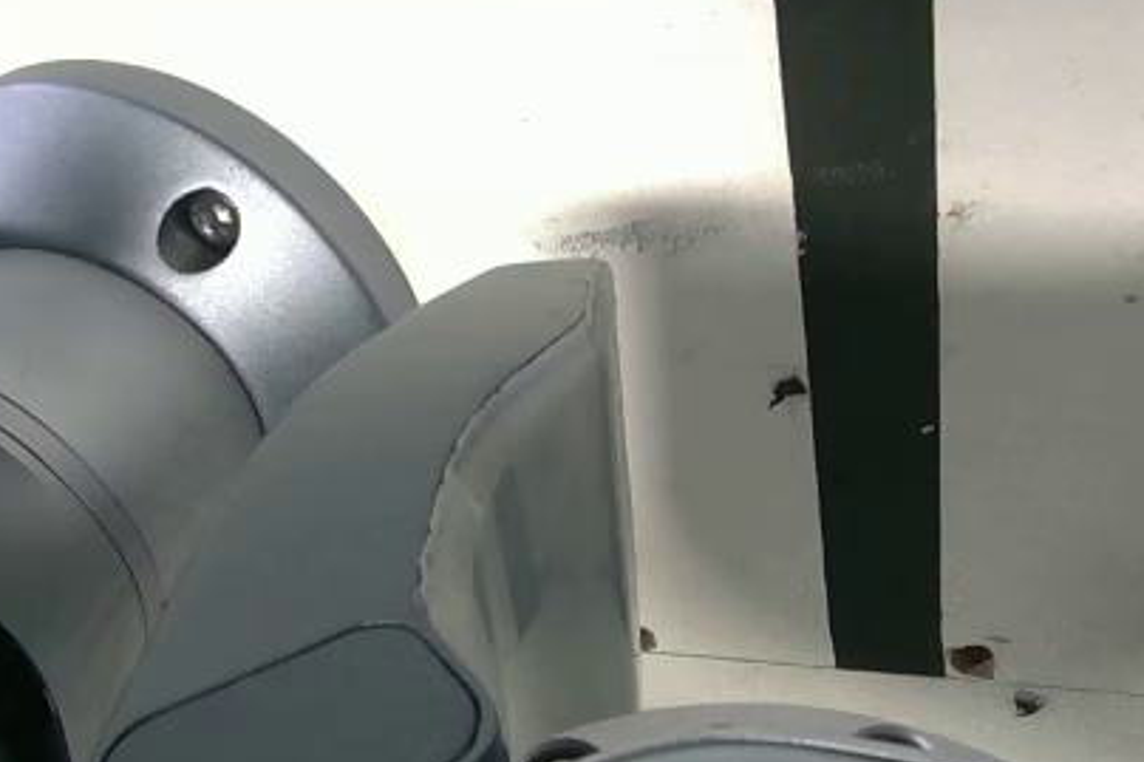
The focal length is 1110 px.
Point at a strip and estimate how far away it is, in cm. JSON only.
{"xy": [856, 233], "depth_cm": 16.0}
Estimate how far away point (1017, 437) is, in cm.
17.2
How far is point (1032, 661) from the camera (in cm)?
19.7
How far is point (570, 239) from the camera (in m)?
0.173
